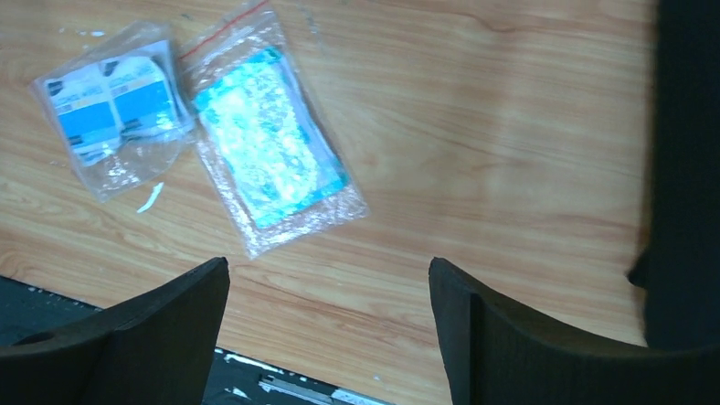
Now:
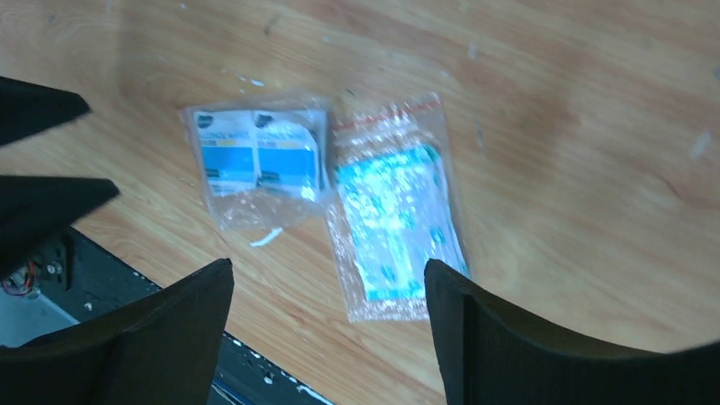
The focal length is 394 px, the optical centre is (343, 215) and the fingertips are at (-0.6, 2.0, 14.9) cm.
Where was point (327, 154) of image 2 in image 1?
[179, 85]
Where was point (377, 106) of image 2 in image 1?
[214, 22]
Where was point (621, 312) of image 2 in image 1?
[484, 161]
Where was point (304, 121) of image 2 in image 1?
[146, 53]
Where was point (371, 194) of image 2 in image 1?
[231, 113]
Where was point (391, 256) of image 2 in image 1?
[266, 172]
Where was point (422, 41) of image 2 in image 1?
out of view
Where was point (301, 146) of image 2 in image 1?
[151, 80]
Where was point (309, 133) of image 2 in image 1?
[153, 63]
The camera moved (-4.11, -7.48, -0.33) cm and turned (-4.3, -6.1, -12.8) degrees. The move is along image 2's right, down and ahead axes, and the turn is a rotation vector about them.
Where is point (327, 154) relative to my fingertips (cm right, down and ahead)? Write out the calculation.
Same point in image 1: (179, 85)
Lens distortion: small
Corrected for the turn = (179, 85) rotated by (4.3, 6.1, 12.8) degrees = (257, 28)
Shift in y = 28 − 154 = -126 px
Pixels from centre = 28 − 215 = -187 px
Depth = (focal length × move down − pixels from centre × move ahead) / shift = (394 × (-7.48) − (-187) × (-0.33)) / (-126) = (-2947.12 − 61.71) / (-126) = -3008.83 / (-126) = 23.9 cm
Right of the camera = (x − centre x) × depth / focal length = (327 − 343) × 23.9 / 394 = -1.0 cm
Down from the camera = (y − centre y) × depth / focal length = (154 − 215) × 23.9 / 394 = -3.7 cm
Offset = (right, down, depth) − fingertips = (-1.0, -3.7, 23.9) − (-0.6, 2.0, 14.9) = (-0.4, -5.7, 9.0) cm
Would closing now pinch that exact spot? no
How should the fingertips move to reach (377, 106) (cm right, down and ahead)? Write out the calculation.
Same point in image 1: (214, 22)
Lens distortion: small
Corrected for the turn = (214, 22) rotated by (4.3, 6.1, 12.8) degrees = (304, -31)
Shift in y = -31 − 106 = -137 px
Pixels from centre = -31 − 215 = -246 px
Depth = (focal length × move down − pixels from centre × move ahead) / shift = (394 × (-7.48) − (-246) × (-0.33)) / (-137) = (-2947.12 − 81.18) / (-137) = -3028.3 / (-137) = 22.1 cm
Right of the camera = (x − centre x) × depth / focal length = (377 − 343) × 22.1 / 394 = 1.9 cm
Down from the camera = (y − centre y) × depth / focal length = (106 − 215) × 22.1 / 394 = -6.1 cm
Offset = (right, down, depth) − fingertips = (1.9, -6.1, 22.1) − (-0.6, 2.0, 14.9) = (2.5, -8.1, 7.2) cm
Would closing now pinch that exact spot? no
